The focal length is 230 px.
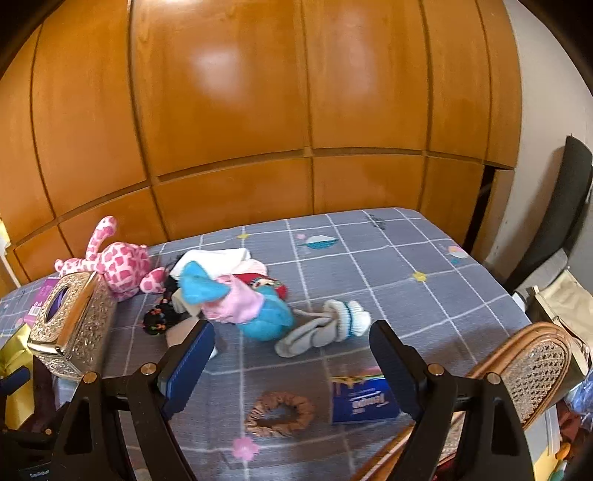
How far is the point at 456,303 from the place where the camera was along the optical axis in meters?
0.321

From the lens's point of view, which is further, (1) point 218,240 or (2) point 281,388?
(1) point 218,240

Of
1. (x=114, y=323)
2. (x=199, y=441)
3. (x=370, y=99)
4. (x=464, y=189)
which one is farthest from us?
(x=464, y=189)

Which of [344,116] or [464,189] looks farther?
[464,189]

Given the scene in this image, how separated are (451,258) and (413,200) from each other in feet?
0.875

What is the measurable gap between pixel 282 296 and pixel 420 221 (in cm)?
45.1

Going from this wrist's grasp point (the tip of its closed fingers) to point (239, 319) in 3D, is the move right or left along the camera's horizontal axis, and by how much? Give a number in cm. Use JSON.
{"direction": "left", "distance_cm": 6.2}

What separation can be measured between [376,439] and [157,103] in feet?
2.169

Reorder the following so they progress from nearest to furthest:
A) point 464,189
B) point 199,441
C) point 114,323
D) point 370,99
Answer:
1. point 199,441
2. point 114,323
3. point 370,99
4. point 464,189

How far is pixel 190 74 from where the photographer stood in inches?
12.48

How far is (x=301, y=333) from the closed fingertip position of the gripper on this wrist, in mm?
145

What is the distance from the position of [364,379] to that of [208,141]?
489 millimetres

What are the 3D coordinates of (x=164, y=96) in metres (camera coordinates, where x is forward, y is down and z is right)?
(0.326, -0.334, -0.265)

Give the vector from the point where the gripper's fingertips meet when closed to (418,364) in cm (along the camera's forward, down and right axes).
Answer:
(-5.9, 0.4, 4.7)

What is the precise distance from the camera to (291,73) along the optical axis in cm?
37.1

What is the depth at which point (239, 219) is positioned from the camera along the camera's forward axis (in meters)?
0.527

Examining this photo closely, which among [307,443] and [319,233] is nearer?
[307,443]

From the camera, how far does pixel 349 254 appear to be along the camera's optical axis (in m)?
0.449

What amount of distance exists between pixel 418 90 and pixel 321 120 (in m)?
0.322

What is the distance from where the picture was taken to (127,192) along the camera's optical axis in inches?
15.95

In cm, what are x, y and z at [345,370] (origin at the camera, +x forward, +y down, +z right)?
(25.9, 14.4, 6.8)

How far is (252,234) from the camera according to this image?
1.708 feet

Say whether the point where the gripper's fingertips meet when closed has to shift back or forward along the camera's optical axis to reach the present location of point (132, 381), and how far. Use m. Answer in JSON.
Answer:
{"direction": "back", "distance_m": 0.071}

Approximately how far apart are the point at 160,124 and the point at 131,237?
0.281m

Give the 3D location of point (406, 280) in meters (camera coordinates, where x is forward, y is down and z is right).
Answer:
(0.378, 0.042, 0.209)

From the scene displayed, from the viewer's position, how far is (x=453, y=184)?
622 mm

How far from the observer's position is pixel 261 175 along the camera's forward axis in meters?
0.478
